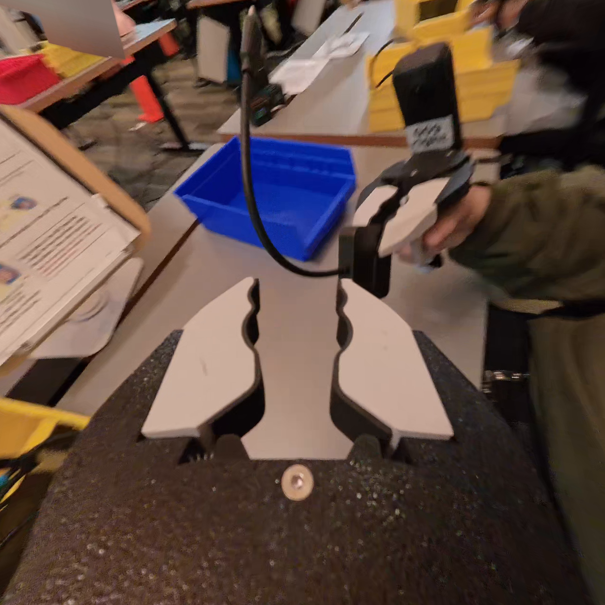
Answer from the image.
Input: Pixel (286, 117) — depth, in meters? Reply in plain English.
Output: The distance from the camera to pixel (286, 117) is 0.781 m.
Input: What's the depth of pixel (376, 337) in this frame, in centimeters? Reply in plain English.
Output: In camera coordinates, pixel (376, 337) has a depth of 8.9 cm.
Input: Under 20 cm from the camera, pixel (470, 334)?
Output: nope
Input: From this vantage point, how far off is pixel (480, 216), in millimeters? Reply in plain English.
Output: Pixel (480, 216) has a depth from the camera of 269 mm.
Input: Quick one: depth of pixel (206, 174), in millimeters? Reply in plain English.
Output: Measured from the camera, pixel (206, 174) is 550 mm away.
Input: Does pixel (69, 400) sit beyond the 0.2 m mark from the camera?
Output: yep
